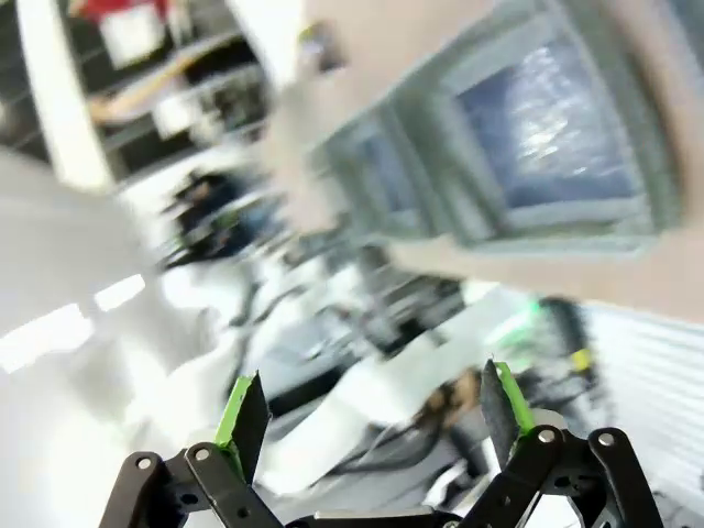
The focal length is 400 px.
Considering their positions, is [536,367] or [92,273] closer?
[536,367]

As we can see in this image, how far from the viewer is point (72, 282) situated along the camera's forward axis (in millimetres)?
2664

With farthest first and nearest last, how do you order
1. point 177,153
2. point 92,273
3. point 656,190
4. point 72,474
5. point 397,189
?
point 177,153 → point 92,273 → point 72,474 → point 397,189 → point 656,190

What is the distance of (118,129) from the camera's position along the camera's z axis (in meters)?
4.79

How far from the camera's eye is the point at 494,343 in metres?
0.79

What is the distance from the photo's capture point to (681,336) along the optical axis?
0.43 meters

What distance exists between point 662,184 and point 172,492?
0.34 metres

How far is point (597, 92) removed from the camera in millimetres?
273

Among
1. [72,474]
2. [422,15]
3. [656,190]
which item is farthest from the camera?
[72,474]

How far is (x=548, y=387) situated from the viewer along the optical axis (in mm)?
799

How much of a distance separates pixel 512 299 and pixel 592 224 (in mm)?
495

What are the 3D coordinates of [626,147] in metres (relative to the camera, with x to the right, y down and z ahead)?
(0.186, -0.085, 0.216)

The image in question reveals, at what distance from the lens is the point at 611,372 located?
609mm

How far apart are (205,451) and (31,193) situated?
3508 mm

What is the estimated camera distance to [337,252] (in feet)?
6.71

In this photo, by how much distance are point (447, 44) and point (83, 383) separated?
9.163ft

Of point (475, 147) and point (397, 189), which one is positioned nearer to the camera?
point (475, 147)

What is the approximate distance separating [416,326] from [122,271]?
336.3 centimetres

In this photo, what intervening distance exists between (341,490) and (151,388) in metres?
2.08

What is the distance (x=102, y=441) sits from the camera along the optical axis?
2052 millimetres

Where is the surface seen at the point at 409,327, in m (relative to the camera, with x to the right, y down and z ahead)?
(0.305, 0.270, 2.017)

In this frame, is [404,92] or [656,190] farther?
[404,92]

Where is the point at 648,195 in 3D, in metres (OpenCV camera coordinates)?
(0.209, -0.055, 0.223)
